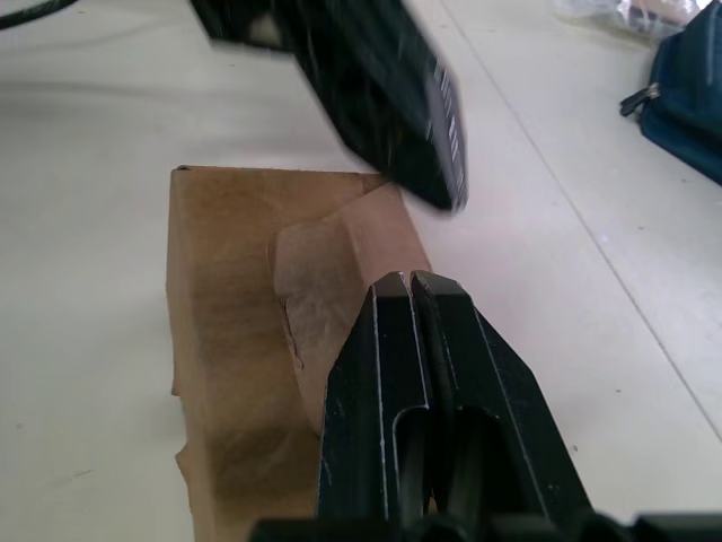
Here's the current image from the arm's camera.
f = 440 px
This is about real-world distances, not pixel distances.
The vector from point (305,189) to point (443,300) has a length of 0.058m.
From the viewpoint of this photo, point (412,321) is 0.079m away.
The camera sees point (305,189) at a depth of 0.122m.
